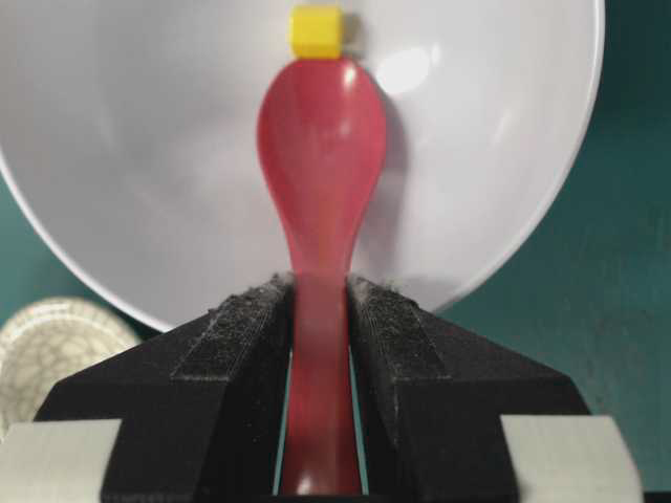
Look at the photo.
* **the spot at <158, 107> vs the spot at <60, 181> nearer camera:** The spot at <60, 181>
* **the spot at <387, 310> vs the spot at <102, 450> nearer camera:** The spot at <102, 450>
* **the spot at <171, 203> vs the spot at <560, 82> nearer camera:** The spot at <560, 82>
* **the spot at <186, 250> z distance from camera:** 20.3 centimetres
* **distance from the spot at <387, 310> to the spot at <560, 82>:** 7.5 centimetres
